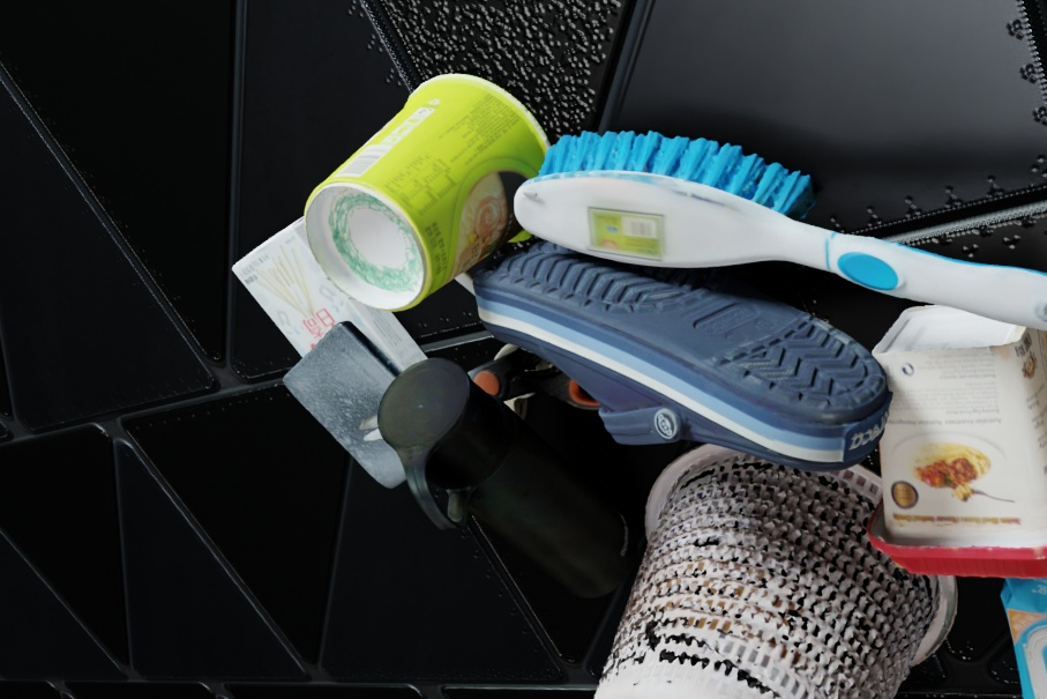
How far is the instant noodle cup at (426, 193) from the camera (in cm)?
61.3
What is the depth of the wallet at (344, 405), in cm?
77.9
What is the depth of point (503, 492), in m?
0.65
